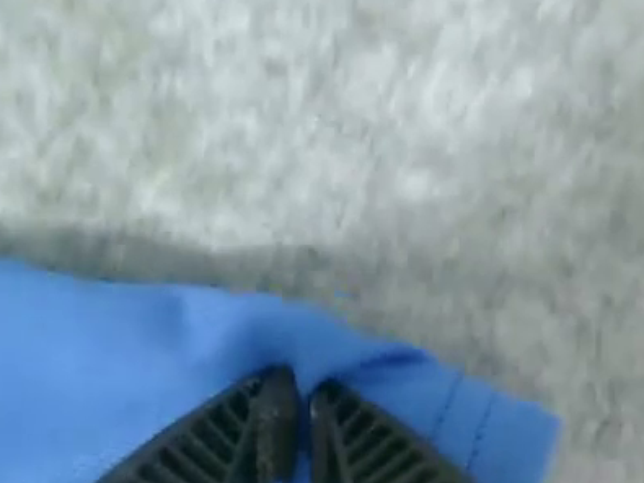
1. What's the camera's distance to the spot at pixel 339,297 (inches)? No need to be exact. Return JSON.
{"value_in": 5}
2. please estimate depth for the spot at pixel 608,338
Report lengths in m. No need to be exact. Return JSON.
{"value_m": 0.14}
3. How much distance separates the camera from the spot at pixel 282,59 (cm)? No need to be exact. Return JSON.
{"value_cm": 13}
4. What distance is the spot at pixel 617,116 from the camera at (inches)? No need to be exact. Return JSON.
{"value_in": 5}
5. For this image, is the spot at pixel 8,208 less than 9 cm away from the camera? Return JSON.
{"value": false}
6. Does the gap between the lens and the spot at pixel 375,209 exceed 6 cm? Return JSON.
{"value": true}
